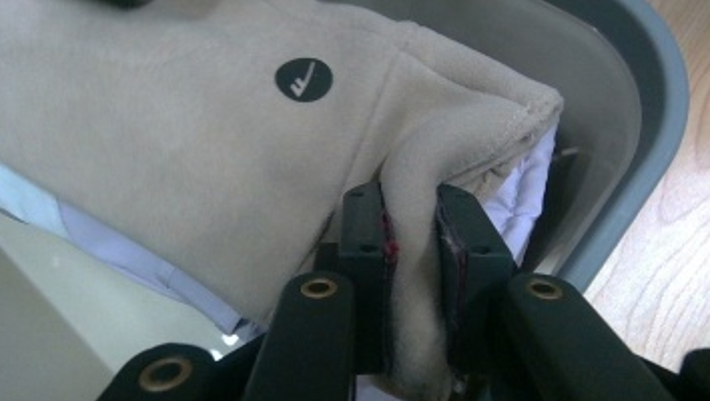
depth at the cloth at (189,117): 12.0 centimeters
point (456,79) depth (from camera): 11.6 centimeters
point (696,345) distance to camera: 14.8 centimeters
